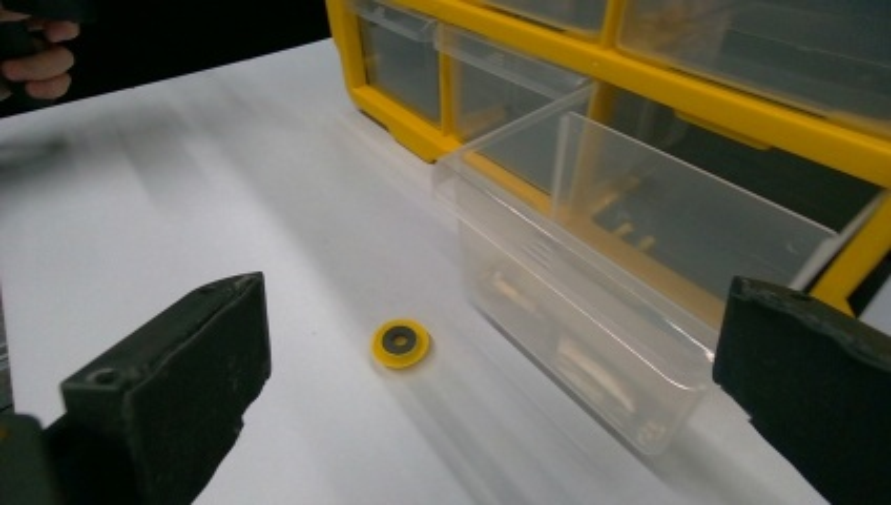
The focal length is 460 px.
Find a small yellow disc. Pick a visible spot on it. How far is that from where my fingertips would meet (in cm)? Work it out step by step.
Where the fingertips would meet: at (480, 279), depth ≈ 11.2 cm
Small yellow disc: at (400, 344), depth ≈ 23.5 cm
Ahead = object depth - fingertip depth = 23.5 - 11.2 = 12.3 cm
Right of the fingertips ≈ -3.2 cm
Down from the fingertips ≈ 4.1 cm
Total distance = √(ahead² + right² + down²) = √(12.3² + (-3.2)² + 4.1²) = 13.4 cm
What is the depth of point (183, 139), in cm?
40.1
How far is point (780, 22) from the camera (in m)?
0.155
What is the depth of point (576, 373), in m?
0.179
